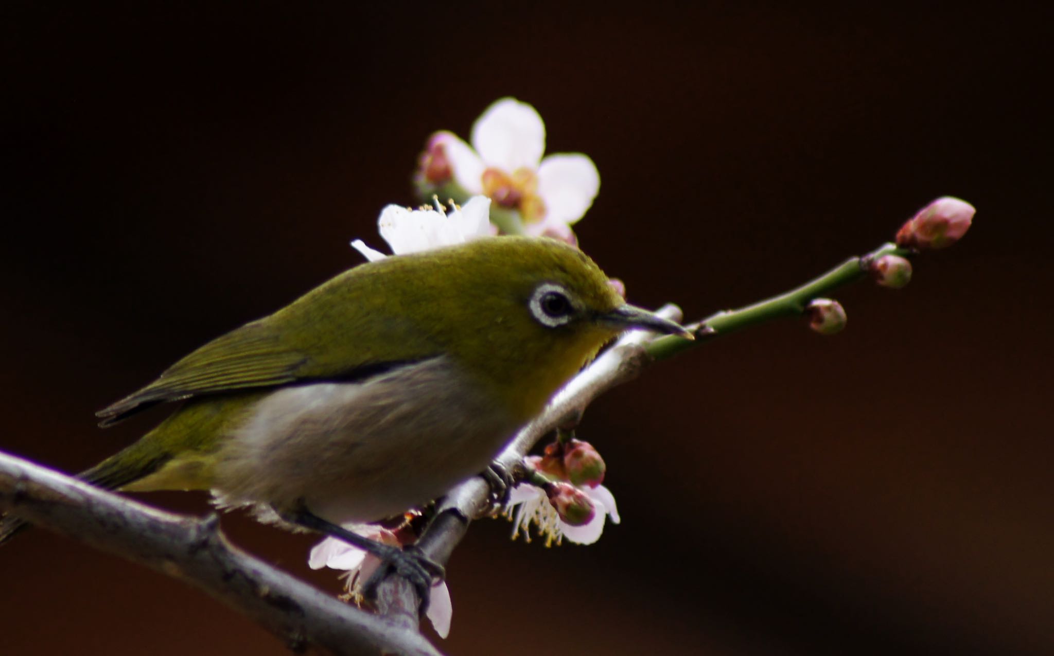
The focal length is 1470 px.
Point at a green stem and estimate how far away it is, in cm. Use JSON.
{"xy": [774, 304], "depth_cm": 21.3}
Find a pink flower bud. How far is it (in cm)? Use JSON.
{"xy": [937, 224], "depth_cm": 21.1}
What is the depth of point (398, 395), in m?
0.213
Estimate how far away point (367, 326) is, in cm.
22.6
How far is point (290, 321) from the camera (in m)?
0.234
